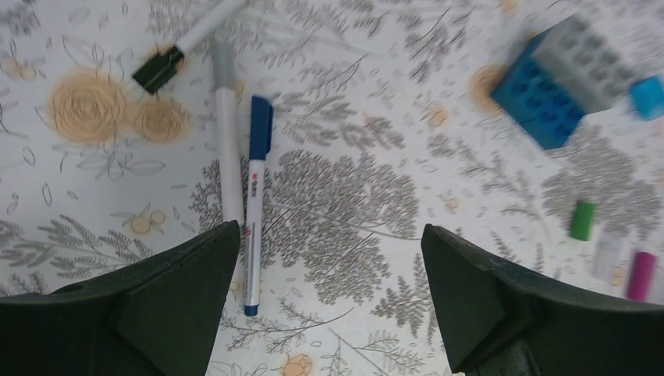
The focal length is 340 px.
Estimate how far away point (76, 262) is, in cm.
20.4
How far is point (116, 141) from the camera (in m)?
0.208
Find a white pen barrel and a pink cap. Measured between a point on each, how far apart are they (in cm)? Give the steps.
White pen barrel: at (257, 164), depth ≈ 21.6 cm
Pink cap: at (644, 265), depth ≈ 27.5 cm
Offset across the image ≈ 31.5 cm
Depth offset = 27.5 - 21.6 = 5.9 cm
Straight-line distance = √(offset across the image² + depth offset²) = √(31.5² + 5.9²) = 32.0 cm
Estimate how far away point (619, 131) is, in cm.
28.0
